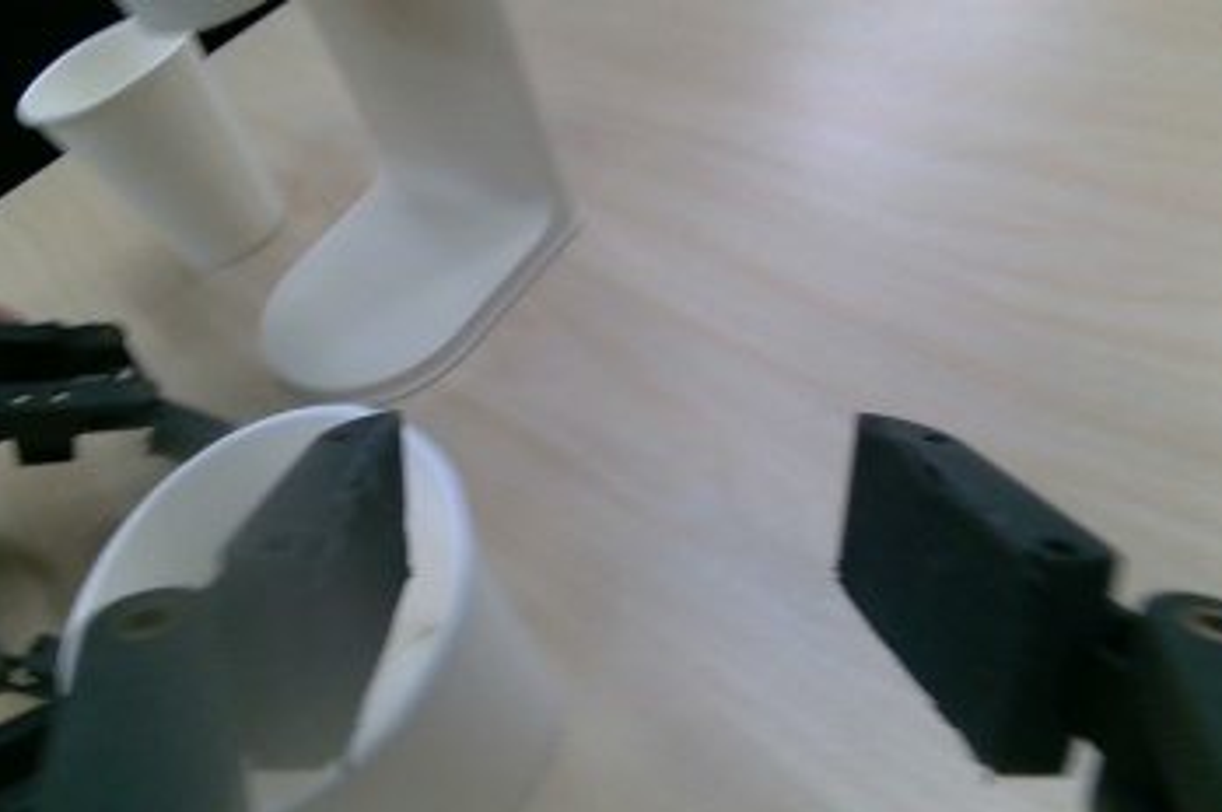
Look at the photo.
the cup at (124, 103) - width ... 64 mm
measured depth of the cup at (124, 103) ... 292 mm
